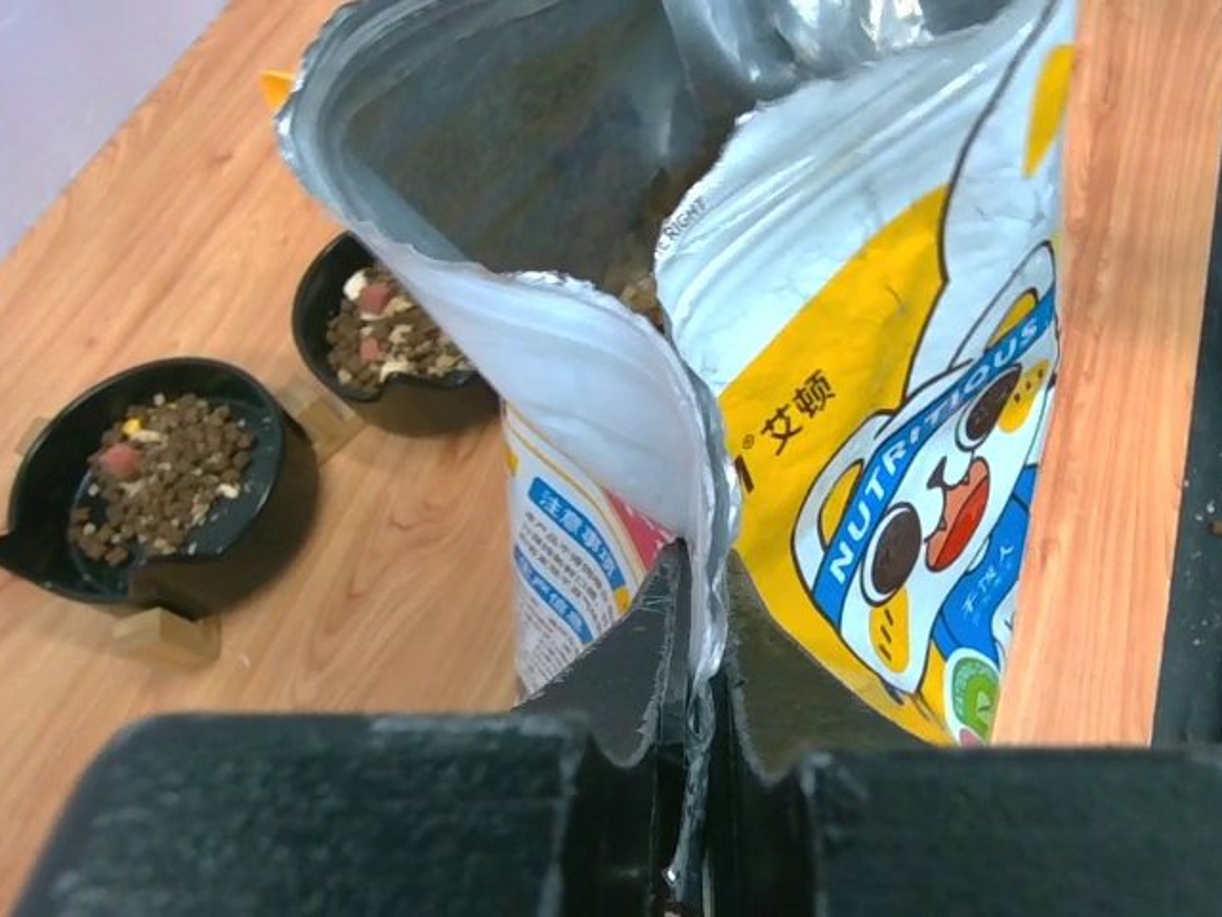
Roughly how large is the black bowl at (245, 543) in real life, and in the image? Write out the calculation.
Physical size: about 13.5 cm
Edge pixels: (47, 426), (285, 564)
Apparent size = sqrt((285 - 47)^2 + (564 - 426)^2) = 275 px
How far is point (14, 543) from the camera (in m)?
0.361
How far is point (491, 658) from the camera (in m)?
0.391
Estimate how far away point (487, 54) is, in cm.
15.9
